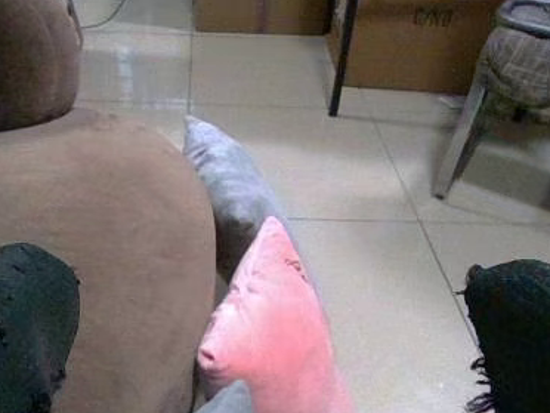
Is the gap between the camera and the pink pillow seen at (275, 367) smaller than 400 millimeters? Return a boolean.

false

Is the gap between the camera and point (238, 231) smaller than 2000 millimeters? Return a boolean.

true

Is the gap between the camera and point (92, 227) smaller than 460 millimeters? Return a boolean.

false

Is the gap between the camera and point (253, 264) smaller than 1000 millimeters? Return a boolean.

true

